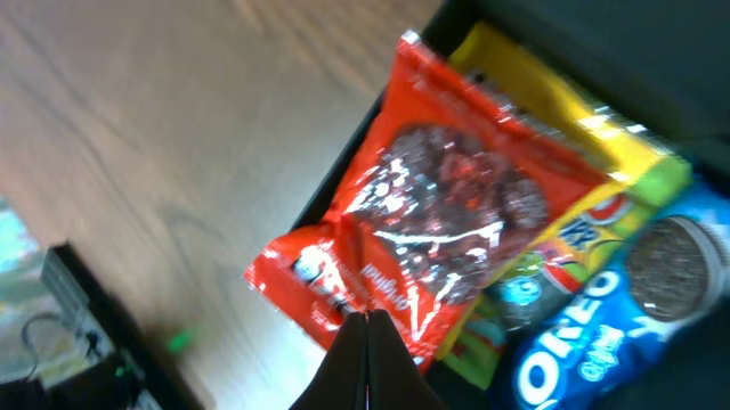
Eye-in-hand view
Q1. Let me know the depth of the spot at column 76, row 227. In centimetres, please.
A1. 48.1 centimetres.

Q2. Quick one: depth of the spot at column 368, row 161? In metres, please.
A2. 0.175 metres.

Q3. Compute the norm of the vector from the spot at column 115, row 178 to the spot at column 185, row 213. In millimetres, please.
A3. 122 millimetres.

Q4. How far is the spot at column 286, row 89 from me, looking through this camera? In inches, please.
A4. 11.9 inches.

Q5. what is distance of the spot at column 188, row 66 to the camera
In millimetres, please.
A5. 350 millimetres.

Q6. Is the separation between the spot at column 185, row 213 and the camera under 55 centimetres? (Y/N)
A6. Y.

